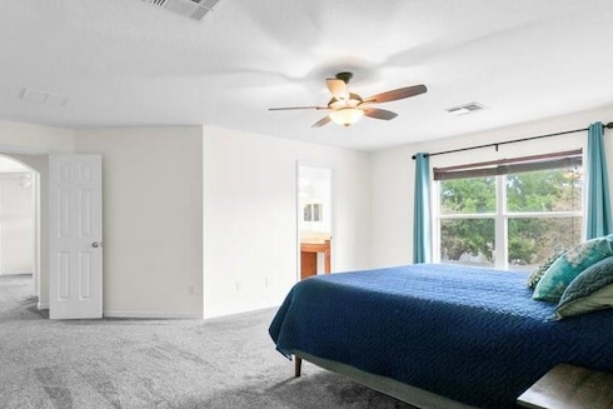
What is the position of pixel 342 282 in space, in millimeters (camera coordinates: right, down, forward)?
(240, 532, 2618)

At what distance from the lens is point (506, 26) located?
2535 millimetres

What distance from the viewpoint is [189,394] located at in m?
2.40

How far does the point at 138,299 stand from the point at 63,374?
1.89m

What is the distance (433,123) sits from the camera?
4.77 metres

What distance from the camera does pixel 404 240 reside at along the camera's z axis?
603 cm

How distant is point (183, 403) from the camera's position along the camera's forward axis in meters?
2.28

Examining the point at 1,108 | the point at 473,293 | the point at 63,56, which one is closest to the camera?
the point at 473,293

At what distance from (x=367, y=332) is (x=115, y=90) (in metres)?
2.99

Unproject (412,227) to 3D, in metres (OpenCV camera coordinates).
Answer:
(1.60, 0.35, 5.95)

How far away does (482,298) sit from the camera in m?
2.03

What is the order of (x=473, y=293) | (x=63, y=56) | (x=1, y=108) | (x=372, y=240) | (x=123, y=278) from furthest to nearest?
(x=372, y=240), (x=123, y=278), (x=1, y=108), (x=63, y=56), (x=473, y=293)

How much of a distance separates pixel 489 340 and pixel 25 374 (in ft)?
10.2

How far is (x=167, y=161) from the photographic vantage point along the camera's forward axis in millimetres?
4685

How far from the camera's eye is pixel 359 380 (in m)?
2.25

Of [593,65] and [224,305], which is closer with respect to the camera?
[593,65]

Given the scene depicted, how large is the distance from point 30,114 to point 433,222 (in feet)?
17.3

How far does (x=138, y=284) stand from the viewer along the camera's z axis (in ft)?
15.0

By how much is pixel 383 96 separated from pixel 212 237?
271 cm

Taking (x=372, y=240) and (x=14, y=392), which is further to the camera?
(x=372, y=240)

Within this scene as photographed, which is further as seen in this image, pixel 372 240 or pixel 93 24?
pixel 372 240

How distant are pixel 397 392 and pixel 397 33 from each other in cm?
216

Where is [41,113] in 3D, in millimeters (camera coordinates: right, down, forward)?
(-2819, -967, 4047)
